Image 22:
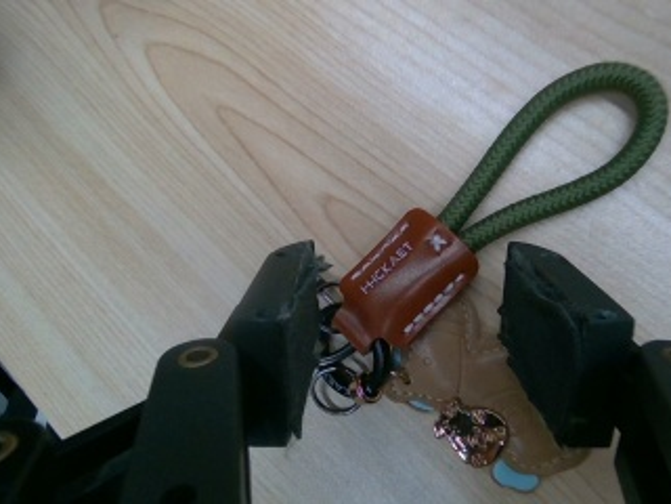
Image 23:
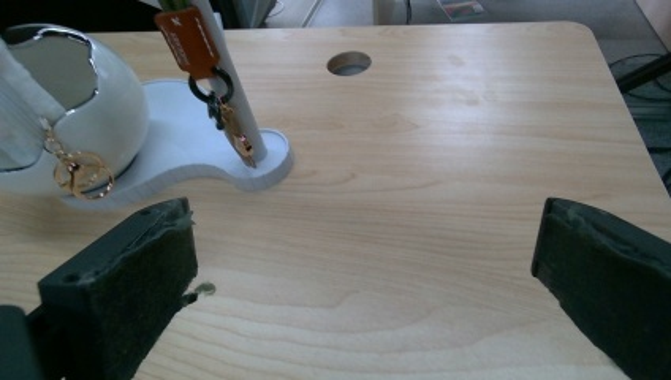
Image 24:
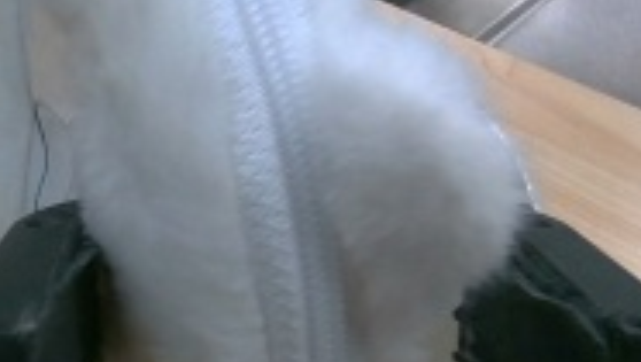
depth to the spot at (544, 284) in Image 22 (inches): 3
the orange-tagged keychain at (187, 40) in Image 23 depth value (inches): 7
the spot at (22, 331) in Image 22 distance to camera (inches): 7
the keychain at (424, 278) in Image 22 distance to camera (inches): 5
